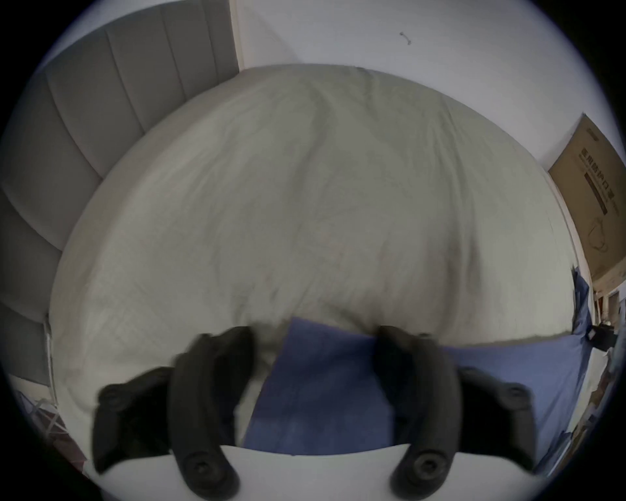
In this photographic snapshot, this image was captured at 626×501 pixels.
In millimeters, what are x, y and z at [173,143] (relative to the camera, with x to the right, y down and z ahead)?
(-203, -157, 189)

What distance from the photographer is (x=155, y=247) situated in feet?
0.386

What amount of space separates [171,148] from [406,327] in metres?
0.330

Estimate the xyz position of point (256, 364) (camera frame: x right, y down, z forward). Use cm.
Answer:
(-3.6, 7.2, 10.1)

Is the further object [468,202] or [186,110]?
[186,110]

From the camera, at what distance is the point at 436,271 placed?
4.36 inches

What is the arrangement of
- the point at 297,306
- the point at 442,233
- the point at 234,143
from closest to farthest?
1. the point at 297,306
2. the point at 442,233
3. the point at 234,143

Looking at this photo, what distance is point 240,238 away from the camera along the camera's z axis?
120 millimetres

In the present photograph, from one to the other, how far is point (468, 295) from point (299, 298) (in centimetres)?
12.2

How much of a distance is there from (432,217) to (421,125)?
0.186 metres

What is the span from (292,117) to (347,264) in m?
0.201

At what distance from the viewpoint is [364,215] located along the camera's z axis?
0.128 meters

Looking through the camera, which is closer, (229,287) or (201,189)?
(229,287)

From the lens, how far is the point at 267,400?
92mm

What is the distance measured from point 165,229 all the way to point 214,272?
0.071 meters

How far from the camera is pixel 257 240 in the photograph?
120 mm

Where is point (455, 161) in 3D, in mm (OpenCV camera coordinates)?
(178, -112, 169)

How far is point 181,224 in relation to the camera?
126 mm

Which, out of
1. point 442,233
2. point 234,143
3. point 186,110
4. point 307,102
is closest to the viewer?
point 442,233

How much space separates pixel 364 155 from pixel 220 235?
0.146 m

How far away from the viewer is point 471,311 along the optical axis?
0.321ft

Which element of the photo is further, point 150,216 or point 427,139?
point 427,139

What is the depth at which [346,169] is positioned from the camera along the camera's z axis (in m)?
0.149
